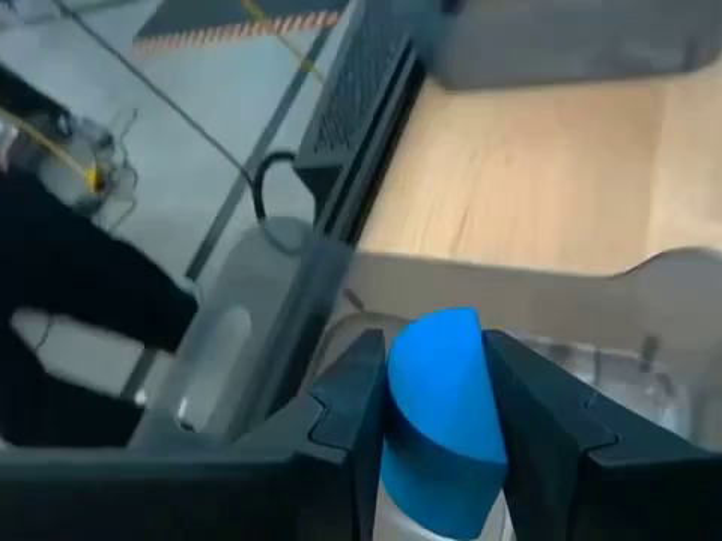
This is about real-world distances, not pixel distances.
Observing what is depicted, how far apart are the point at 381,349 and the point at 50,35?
4.17m

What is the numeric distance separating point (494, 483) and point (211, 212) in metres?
1.76

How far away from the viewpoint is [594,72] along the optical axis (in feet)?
0.94

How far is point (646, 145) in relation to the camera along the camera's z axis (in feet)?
0.84

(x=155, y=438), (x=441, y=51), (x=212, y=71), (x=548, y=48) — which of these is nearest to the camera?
(x=155, y=438)

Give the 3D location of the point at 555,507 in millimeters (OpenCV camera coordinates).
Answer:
(27, 33, 66)

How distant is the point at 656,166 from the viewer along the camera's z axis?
247mm

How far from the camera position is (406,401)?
0.09 m

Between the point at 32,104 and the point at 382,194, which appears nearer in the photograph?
the point at 382,194

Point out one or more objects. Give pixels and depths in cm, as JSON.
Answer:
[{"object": "blue block", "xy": [433, 394], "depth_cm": 9.0}]

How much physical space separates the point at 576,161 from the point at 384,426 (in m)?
0.23

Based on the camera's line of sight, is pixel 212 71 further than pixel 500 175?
Yes

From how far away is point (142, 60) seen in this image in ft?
8.65

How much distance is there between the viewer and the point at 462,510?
92mm

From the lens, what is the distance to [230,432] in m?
0.23

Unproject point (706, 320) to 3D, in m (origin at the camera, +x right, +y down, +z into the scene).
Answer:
(0.108, 0.016, 0.145)

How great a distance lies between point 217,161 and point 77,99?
137.2 cm

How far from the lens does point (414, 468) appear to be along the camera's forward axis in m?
0.09
